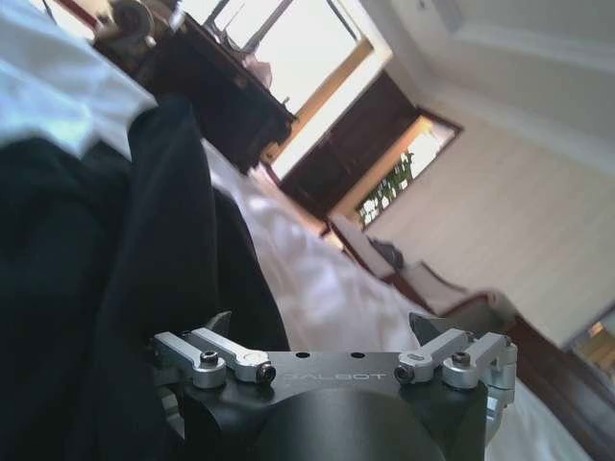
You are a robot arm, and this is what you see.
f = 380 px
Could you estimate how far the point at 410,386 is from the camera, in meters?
0.118 meters.
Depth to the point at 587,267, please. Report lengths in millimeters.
2749 millimeters.
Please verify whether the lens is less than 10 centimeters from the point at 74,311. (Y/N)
N.
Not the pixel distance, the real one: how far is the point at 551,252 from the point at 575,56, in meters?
1.417 meters.
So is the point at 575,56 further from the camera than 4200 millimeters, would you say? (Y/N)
N.
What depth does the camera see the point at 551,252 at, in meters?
2.951 meters.
